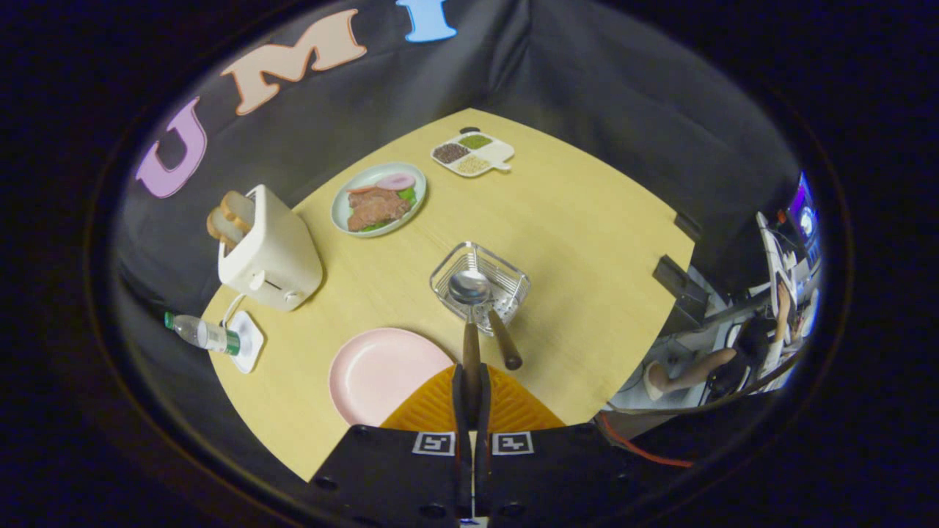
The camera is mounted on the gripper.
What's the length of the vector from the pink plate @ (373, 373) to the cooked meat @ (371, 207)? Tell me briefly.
The distance of the pink plate @ (373, 373) from the cooked meat @ (371, 207) is about 30.8 cm.
